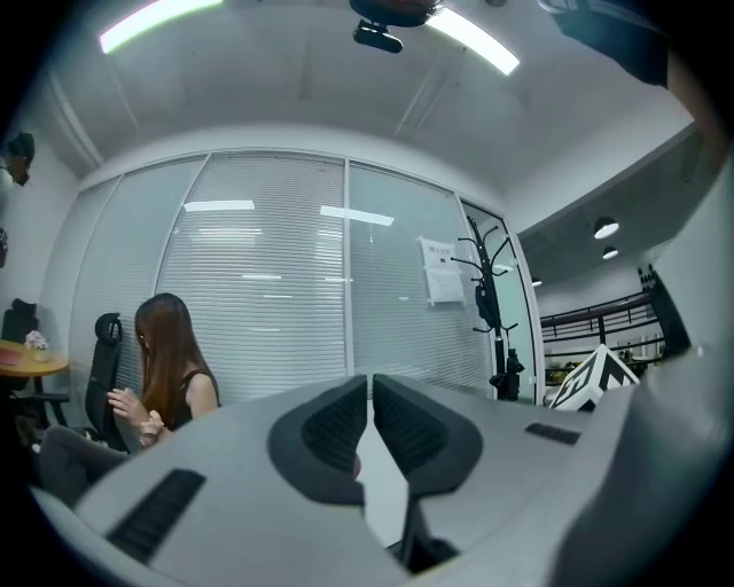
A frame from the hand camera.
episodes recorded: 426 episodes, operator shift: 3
### Please report the distance between the lens and the blinds at (265, 287). Tell me briefly.
Maybe 76.5 cm.

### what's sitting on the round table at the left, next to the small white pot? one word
flowers

### Next, the distance between the spot at (395, 245) and the blinds at (265, 287). Tell me briefly.
roughly 77.4 cm

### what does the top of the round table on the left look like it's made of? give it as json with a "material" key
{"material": "wood"}

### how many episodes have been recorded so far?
426 episodes

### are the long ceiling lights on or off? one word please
on

